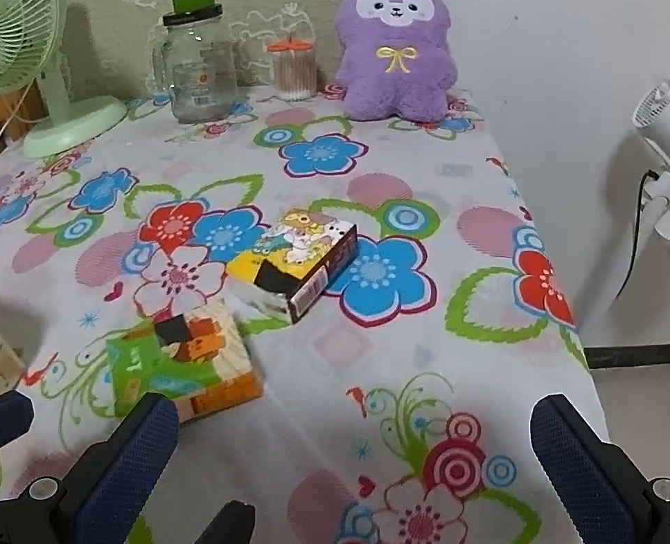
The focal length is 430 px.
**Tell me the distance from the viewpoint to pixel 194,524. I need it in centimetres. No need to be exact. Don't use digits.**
sixteen centimetres

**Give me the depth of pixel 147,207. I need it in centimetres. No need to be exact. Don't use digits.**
thirty-four centimetres

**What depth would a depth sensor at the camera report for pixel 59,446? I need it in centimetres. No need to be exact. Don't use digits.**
eighteen centimetres

